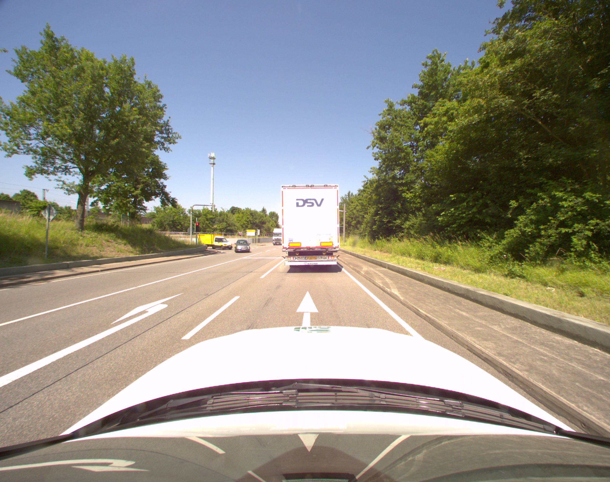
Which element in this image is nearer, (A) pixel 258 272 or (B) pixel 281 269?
(A) pixel 258 272

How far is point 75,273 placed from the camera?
9.81 m

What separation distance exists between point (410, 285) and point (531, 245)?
341 cm

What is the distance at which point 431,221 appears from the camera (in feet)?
43.7

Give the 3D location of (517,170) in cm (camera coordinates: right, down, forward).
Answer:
(729, -238, 798)

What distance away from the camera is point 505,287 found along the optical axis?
218 inches

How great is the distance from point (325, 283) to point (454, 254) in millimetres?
5187

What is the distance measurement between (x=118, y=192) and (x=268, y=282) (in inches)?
1093

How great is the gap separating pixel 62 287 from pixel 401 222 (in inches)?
705

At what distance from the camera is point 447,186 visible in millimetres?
12306

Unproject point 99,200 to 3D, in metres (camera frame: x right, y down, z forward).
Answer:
(-21.69, -4.00, 23.56)

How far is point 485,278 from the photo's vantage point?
20.9 feet

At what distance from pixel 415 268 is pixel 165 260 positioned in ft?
51.5

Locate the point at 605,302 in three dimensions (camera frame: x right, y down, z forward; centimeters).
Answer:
(538, 112, 415)

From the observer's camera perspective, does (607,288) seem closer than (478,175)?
Yes

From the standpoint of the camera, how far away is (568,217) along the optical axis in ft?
19.0

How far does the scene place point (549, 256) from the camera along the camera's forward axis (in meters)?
6.13

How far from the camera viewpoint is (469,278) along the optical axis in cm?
657

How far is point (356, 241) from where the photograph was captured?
88.3 feet

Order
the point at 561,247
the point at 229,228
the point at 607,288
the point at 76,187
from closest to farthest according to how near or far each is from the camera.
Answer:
the point at 607,288
the point at 561,247
the point at 76,187
the point at 229,228

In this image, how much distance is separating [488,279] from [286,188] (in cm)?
782

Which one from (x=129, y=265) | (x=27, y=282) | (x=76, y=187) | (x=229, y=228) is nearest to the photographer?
(x=27, y=282)

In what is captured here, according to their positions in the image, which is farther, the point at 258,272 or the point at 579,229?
the point at 258,272
